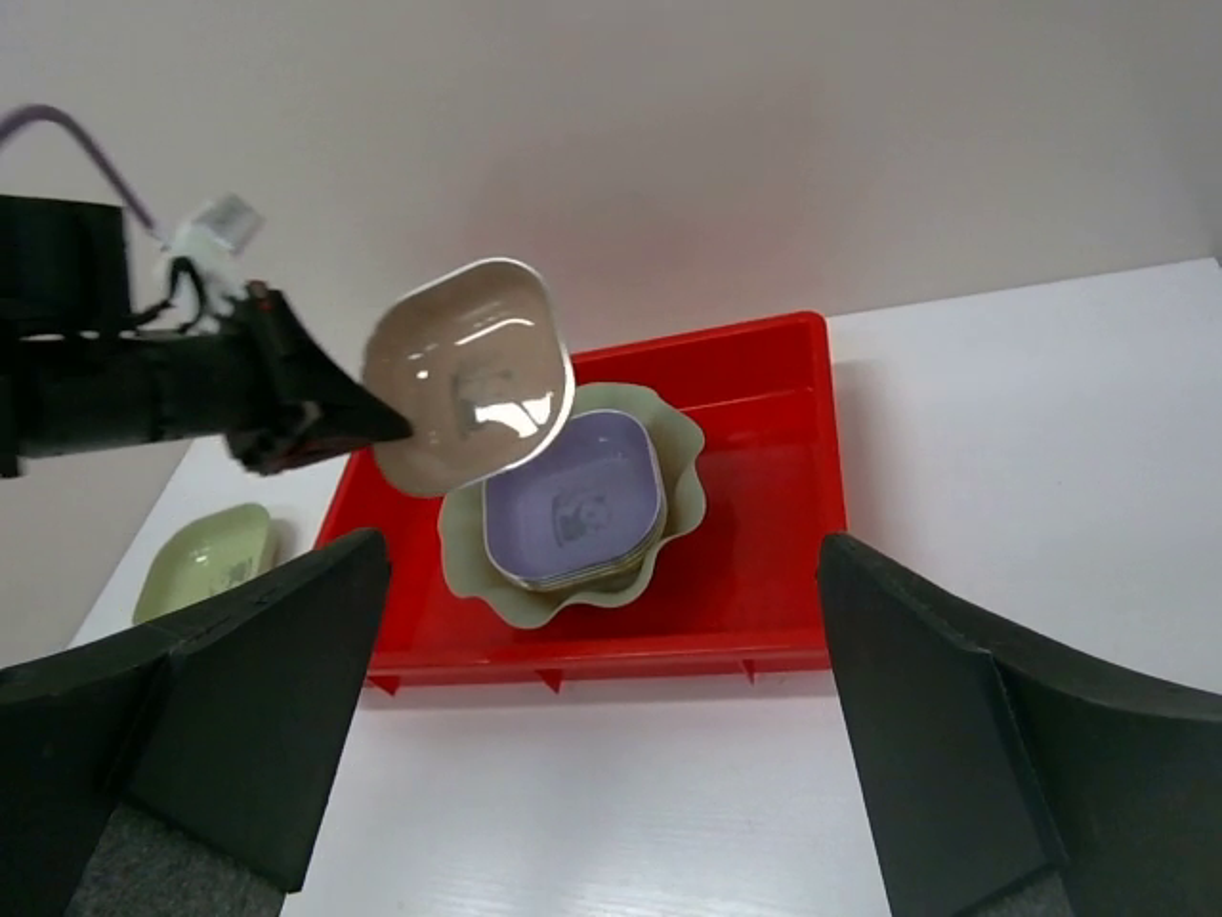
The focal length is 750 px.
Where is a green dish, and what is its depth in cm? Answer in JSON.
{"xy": [218, 553], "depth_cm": 77.9}
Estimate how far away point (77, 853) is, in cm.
6.9
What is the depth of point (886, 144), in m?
0.565
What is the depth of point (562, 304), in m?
0.735
